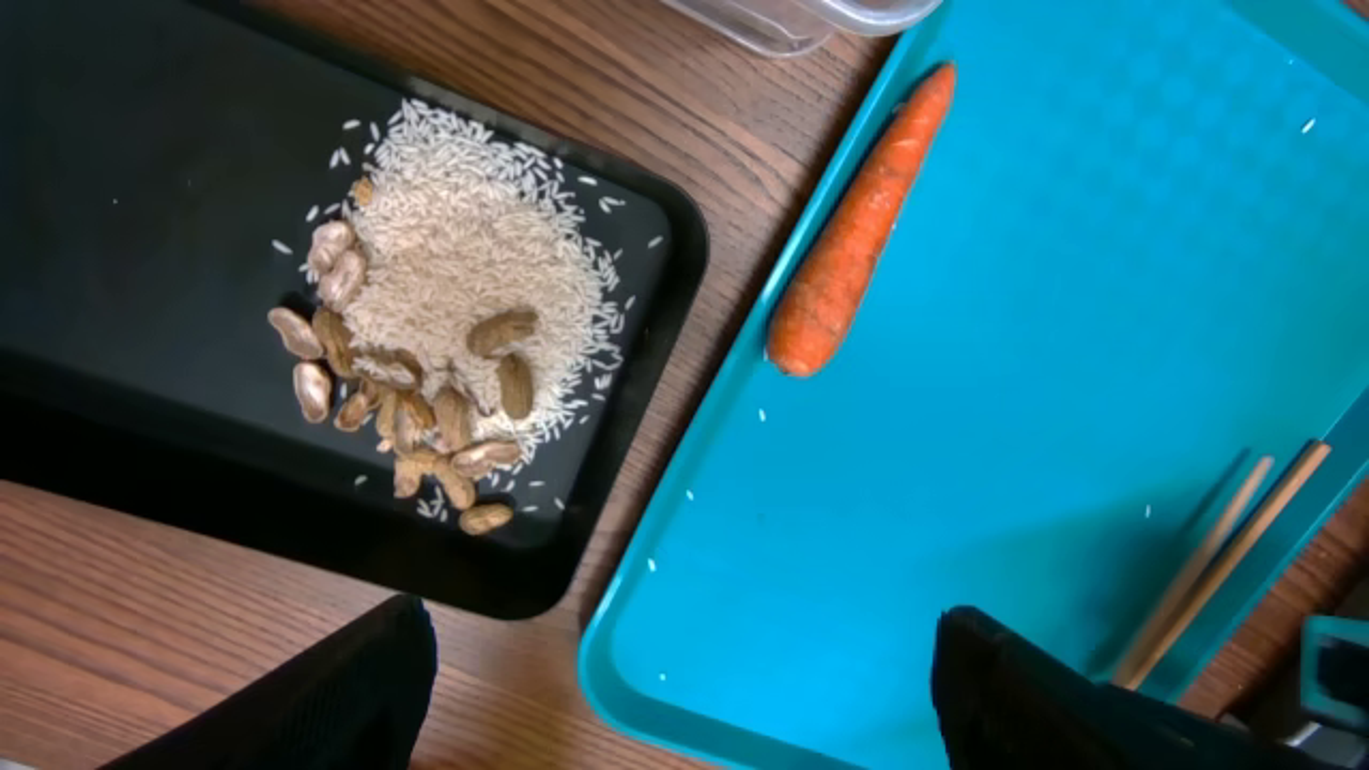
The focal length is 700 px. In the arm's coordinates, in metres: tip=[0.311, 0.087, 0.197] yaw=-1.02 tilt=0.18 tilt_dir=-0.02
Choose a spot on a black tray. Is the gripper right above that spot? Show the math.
Black tray: pixel (174, 116)
Where the gripper would land: (637, 324)
Error right in the picture ≈ -0.166 m
Error up in the picture ≈ 0.078 m
Picture right, in the arm's axes = (cos(yaw), sin(yaw)) = (cos(-1.02), sin(-1.02)) = (0.523, -0.852)
Picture up, in the arm's axes = (-sin(yaw), cos(yaw)) = (0.852, 0.523)
Move = error right × picture right + error up × picture up = -0.166 × (0.523, -0.852) + 0.078 × (0.852, 0.523) = (-0.020, 0.182) m
Target = tip + move = (0.311, 0.087) + (-0.020, 0.182) = (0.291, 0.269) m
Length of the move = √((-0.020)² + 0.182²) = 0.183 m
Lined up (within 0.02 m)? 0.183 ≥ 0.02, so no
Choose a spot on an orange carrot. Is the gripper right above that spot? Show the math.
Orange carrot: pixel (824, 296)
Where the gripper would land: (637, 324)
Error right in the picture ≈ 0.071 m
Error up in the picture ≈ 0.015 m
Picture right, in the arm's axes = (cos(yaw), sin(yaw)) = (cos(-1.02), sin(-1.02)) = (0.523, -0.852)
Picture up, in the arm's axes = (-sin(yaw), cos(yaw)) = (0.852, 0.523)
Move = error right × picture right + error up × picture up = 0.071 × (0.523, -0.852) + 0.015 × (0.852, 0.523) = (0.050, -0.053) m
Target = tip + move = (0.311, 0.087) + (0.050, -0.053) = (0.361, 0.034) m
Length of the move = √(0.050² + (-0.053)²) = 0.073 m
Lined up (within 0.02 m)? 0.073 ≥ 0.02, so no
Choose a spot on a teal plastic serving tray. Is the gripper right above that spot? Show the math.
Teal plastic serving tray: pixel (1109, 339)
Where the gripper would land: (637, 324)
Error right in the picture ≈ 0.208 m
Error up in the picture ≈ -0.008 m
Picture right, in the arm's axes = (cos(yaw), sin(yaw)) = (cos(-1.02), sin(-1.02)) = (0.523, -0.852)
Picture up, in the arm's axes = (-sin(yaw), cos(yaw)) = (0.852, 0.523)
Move = error right × picture right + error up × picture up = 0.208 × (0.523, -0.852) + (-0.008) × (0.852, 0.523) = (0.102, -0.181) m
Target = tip + move = (0.311, 0.087) + (0.102, -0.181) = (0.413, -0.094) m
Length of the move = √(0.102² + (-0.181)²) = 0.208 m
Lined up (within 0.02 m)? 0.208 ≥ 0.02, so no
